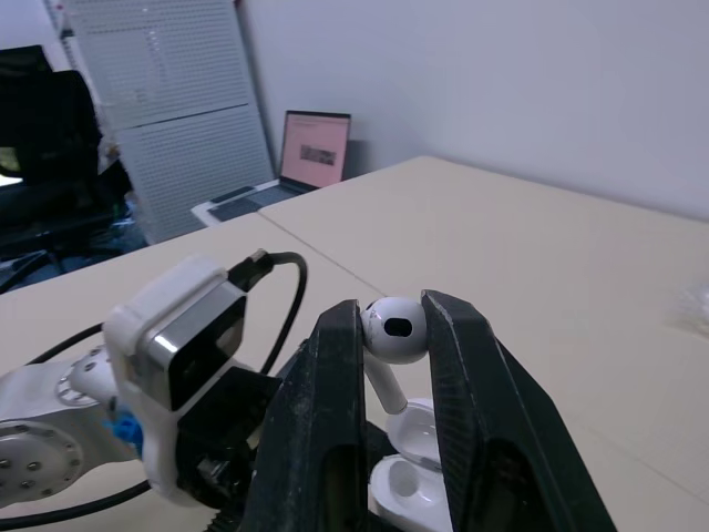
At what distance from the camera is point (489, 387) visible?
66mm

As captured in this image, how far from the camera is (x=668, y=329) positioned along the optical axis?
39.6cm

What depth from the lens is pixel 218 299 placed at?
7.11 inches

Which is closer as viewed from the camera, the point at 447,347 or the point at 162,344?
the point at 447,347

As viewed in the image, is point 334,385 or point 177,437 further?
point 177,437

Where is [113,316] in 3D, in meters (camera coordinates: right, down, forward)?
(-0.089, 0.019, 0.164)

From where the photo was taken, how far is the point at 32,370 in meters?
0.269

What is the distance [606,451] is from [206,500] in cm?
25.9

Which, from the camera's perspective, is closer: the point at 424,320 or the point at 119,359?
the point at 424,320

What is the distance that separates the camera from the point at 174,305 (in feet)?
0.561

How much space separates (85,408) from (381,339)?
21.7 cm

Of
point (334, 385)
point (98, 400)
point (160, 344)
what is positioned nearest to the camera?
point (334, 385)

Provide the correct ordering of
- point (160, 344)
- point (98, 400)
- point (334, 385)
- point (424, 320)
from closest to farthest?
point (334, 385)
point (424, 320)
point (160, 344)
point (98, 400)

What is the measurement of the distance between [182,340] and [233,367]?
0.145 feet

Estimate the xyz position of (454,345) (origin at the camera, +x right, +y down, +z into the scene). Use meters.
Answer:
(0.017, 0.013, 0.074)

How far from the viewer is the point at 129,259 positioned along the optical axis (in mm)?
679

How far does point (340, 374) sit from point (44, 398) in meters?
0.253

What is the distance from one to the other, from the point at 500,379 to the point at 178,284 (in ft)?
0.469

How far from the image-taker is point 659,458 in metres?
0.288

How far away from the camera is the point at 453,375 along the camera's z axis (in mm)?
73

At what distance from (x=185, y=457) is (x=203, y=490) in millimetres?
19

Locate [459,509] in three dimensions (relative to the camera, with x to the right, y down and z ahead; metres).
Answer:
(0.017, 0.038, 0.069)

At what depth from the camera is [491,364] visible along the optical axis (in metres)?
0.069
